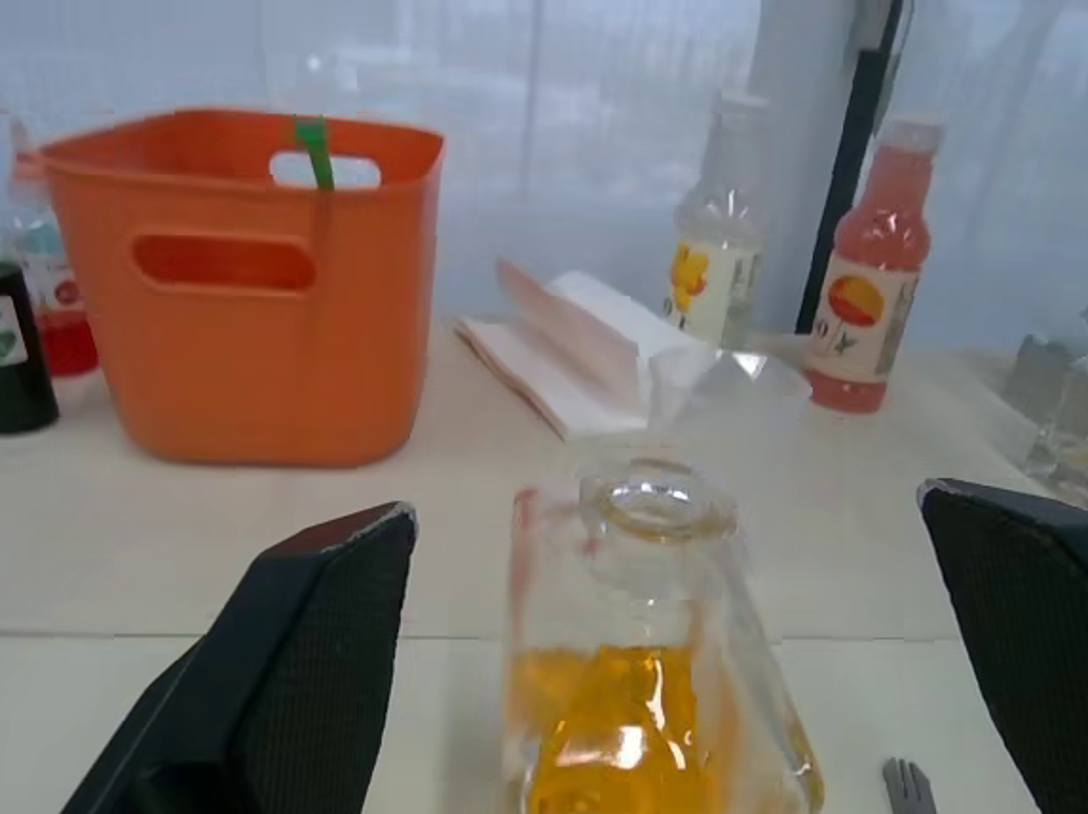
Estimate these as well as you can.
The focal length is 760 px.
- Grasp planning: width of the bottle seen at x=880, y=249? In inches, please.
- 2.2 inches.
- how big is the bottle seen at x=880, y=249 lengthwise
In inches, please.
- 7.7 inches.
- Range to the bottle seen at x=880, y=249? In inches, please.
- 19.5 inches.
